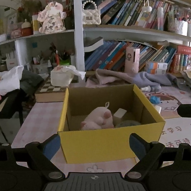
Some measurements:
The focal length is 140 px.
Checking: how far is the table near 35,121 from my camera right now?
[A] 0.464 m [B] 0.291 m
[A] 0.464 m
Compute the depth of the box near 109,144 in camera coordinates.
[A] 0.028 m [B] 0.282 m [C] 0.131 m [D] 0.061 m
[B] 0.282 m
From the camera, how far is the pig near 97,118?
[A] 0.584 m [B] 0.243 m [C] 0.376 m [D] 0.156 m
[C] 0.376 m
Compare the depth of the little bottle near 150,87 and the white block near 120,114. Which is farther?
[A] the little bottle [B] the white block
[A] the little bottle
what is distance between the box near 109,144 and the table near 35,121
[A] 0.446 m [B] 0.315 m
[B] 0.315 m
